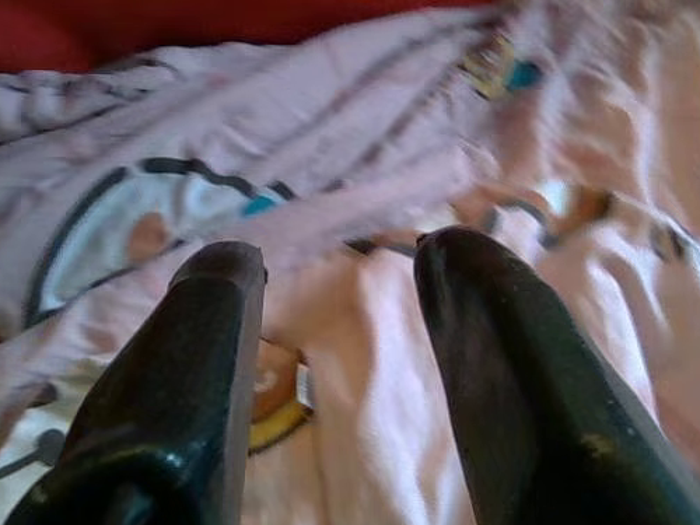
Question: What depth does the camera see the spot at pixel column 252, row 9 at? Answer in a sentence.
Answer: The camera is separated from the spot at pixel column 252, row 9 by 419 mm.

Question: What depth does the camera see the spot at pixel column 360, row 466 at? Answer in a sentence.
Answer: The camera is separated from the spot at pixel column 360, row 466 by 249 mm.

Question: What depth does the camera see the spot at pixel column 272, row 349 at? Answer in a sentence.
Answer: The camera is separated from the spot at pixel column 272, row 349 by 300 mm.

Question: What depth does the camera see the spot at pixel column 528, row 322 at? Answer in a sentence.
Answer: The camera is separated from the spot at pixel column 528, row 322 by 68 mm.

